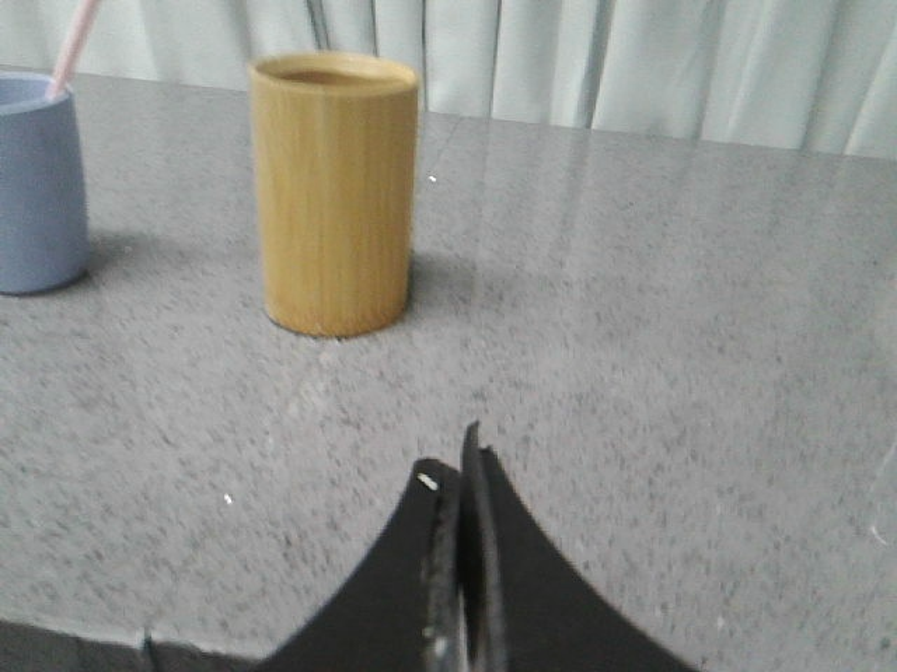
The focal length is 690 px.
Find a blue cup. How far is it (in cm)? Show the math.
Position in the image: (45, 248)
Opposite edges: (44, 76), (44, 289)
Size in the image = 289 − 76 = 213 px
True size ≈ 11.7 cm
Depth = focal length × true size / size in the image = 690 × 11.7 / 213 = 37.9 cm
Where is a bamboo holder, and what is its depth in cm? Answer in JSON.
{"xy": [334, 115], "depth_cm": 30.3}
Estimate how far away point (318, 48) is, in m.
0.742
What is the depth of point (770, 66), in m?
0.676
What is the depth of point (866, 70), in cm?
66.8
